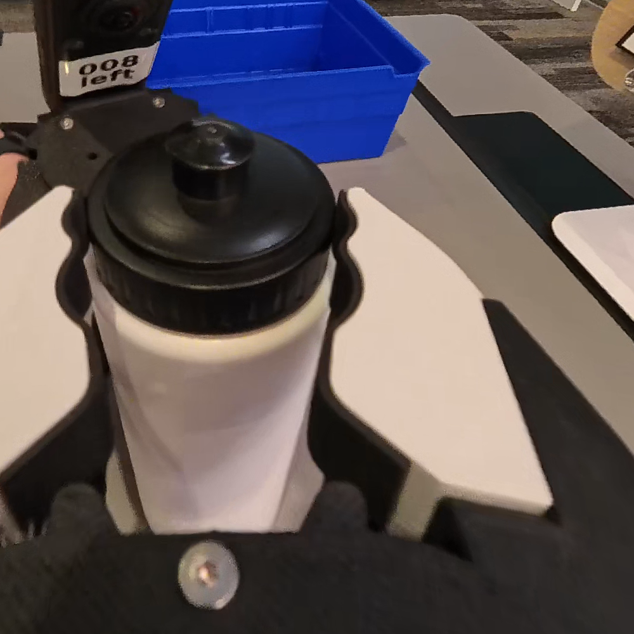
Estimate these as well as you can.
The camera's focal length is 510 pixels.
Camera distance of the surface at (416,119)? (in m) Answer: 0.550
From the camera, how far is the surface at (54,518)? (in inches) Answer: 2.3
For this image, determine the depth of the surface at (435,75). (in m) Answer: 0.620
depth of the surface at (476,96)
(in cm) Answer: 59.8
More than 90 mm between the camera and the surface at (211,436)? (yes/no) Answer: Yes.
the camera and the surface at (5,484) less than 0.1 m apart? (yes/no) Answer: Yes.
